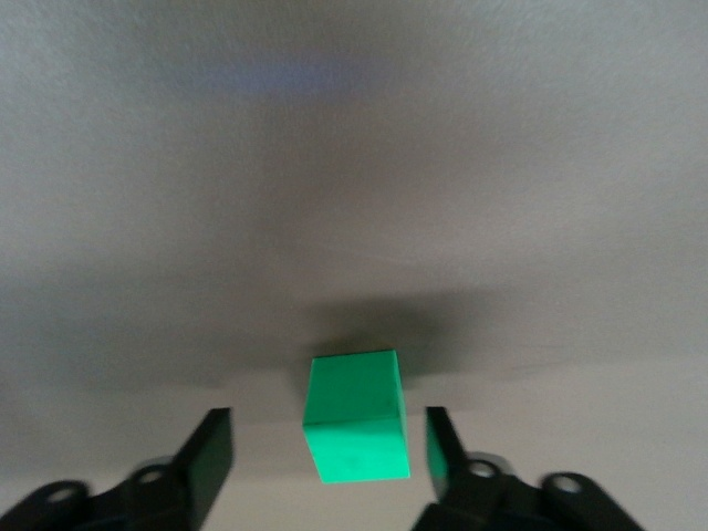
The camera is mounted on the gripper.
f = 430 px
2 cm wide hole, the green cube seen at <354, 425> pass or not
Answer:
Nope
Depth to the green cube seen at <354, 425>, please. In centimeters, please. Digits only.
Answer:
15
